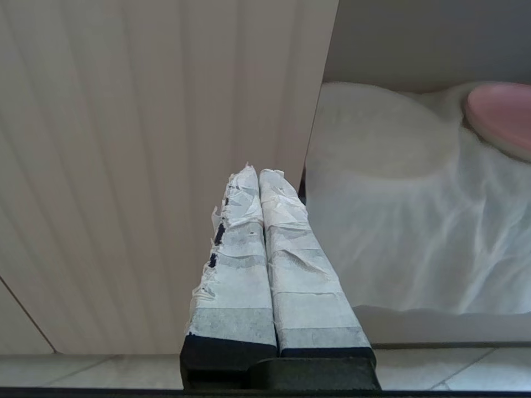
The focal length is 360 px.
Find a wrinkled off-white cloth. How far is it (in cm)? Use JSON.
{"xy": [444, 220], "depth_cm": 47.0}
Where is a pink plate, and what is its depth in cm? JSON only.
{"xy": [526, 118], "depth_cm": 55.8}
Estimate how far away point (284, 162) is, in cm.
37.5
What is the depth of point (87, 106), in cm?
32.3
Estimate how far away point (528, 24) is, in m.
0.628
